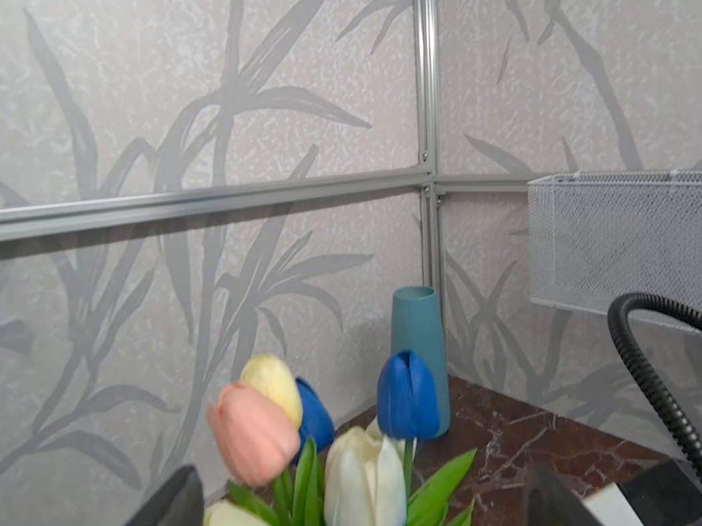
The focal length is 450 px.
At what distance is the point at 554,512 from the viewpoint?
0.080m

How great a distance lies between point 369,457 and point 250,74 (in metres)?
0.588

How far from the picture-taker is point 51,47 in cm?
49.3

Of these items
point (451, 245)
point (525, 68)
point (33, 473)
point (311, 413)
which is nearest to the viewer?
point (311, 413)

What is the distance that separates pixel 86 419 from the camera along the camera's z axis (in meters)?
0.567

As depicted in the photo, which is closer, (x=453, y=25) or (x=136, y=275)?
(x=136, y=275)

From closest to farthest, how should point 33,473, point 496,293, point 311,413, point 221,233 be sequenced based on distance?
1. point 311,413
2. point 33,473
3. point 221,233
4. point 496,293

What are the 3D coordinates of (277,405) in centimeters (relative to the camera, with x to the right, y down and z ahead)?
(-3.6, 6.5, 23.1)

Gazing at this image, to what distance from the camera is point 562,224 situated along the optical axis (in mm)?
718

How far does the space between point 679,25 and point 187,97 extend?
0.675 metres

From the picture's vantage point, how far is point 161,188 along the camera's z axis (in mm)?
591

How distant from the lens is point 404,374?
9.41 inches

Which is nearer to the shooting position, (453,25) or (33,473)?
(33,473)

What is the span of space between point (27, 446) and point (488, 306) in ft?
2.446

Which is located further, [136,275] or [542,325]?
[542,325]

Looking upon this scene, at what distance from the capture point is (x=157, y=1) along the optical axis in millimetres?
557

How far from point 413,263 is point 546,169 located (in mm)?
317

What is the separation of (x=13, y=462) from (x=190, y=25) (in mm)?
528

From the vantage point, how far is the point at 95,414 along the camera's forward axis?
572 millimetres

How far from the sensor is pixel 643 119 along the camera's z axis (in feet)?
2.105

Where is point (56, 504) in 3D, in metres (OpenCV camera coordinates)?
(-0.343, 0.262, 0.555)

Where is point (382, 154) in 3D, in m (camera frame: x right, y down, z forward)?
(0.062, -0.196, 0.854)

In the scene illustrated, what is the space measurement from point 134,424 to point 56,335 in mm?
148
